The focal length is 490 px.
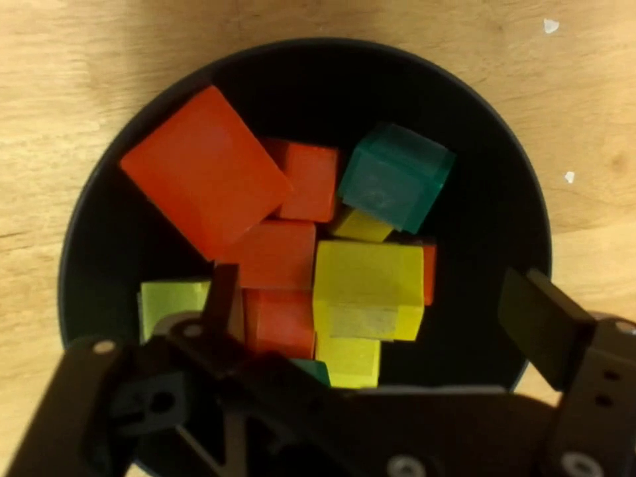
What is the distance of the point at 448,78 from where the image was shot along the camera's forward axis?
15.9 cm

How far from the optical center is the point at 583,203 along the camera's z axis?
259mm

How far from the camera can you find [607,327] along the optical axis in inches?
4.81

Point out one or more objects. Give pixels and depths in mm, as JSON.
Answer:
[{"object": "red block", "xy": [207, 175], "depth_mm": 160}, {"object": "yellow-green block", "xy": [168, 301], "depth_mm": 187}, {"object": "yellow block", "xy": [369, 278], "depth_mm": 188}, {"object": "green block", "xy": [395, 182], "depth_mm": 183}]

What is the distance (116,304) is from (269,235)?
0.207ft

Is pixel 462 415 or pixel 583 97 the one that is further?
pixel 583 97

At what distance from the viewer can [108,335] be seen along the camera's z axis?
0.573 ft

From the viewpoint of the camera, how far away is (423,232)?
22.6 centimetres

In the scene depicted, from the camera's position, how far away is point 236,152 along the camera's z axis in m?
0.161

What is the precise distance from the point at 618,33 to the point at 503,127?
0.405ft

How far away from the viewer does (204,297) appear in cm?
18.5

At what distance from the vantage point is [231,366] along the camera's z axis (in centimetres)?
9.4

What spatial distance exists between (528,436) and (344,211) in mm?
123

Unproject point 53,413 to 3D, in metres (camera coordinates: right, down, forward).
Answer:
(-0.047, 0.031, 0.083)

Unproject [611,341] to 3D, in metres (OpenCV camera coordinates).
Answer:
(0.067, 0.024, 0.116)

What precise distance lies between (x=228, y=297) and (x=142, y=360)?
0.030 m

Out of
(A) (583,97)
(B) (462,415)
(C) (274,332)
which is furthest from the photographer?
(A) (583,97)

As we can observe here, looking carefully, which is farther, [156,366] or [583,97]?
[583,97]
